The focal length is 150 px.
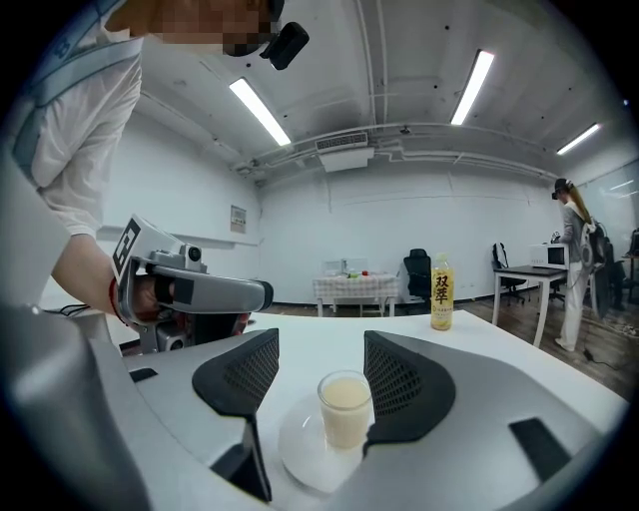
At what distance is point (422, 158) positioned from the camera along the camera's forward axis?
83.91 inches

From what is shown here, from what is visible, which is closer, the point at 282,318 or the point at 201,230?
the point at 282,318

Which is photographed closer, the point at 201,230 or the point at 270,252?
the point at 201,230

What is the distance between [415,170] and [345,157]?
1505 mm

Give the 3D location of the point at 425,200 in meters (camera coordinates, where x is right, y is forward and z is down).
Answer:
(2.051, 2.504, -1.088)

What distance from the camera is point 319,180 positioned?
10.201 feet

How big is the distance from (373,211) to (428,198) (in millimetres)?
1151

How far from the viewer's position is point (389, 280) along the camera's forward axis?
5.392ft

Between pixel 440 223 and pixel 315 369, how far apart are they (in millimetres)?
3280

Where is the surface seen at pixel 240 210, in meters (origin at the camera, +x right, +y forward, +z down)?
(-1.721, 2.944, -0.981)

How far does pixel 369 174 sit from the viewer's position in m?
2.81

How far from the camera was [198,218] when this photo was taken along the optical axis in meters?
2.06

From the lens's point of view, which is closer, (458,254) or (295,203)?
(458,254)

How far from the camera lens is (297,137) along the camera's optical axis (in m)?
2.46

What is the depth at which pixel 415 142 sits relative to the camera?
7.566 feet

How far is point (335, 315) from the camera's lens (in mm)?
2538

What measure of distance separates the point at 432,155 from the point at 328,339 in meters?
3.31
